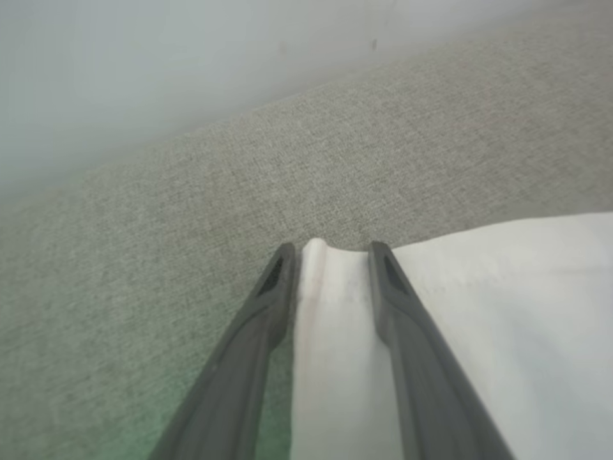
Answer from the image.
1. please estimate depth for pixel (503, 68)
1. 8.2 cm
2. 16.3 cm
2. 16.3 cm
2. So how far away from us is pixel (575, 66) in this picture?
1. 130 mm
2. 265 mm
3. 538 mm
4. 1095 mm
1. 130 mm
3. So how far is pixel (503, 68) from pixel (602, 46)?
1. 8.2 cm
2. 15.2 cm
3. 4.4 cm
3. 4.4 cm
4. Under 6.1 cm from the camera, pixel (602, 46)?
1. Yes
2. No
2. No
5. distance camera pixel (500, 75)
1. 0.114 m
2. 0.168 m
2. 0.168 m
